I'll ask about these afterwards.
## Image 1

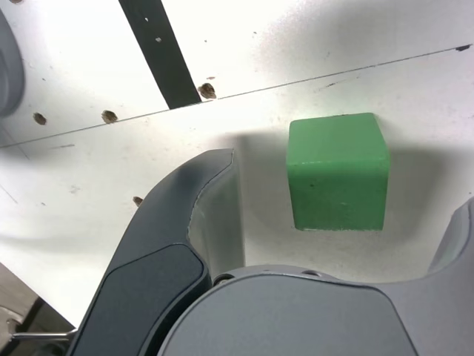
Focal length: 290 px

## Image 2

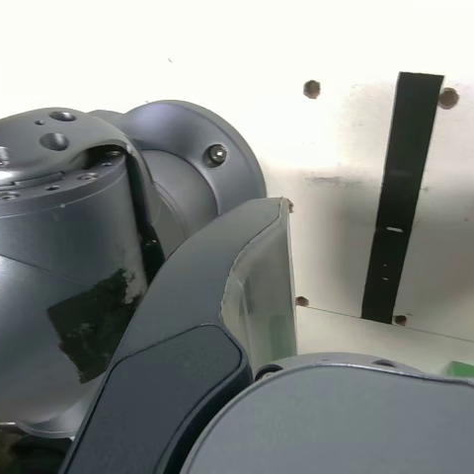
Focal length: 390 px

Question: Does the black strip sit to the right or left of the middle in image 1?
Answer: left

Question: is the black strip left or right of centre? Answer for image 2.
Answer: right

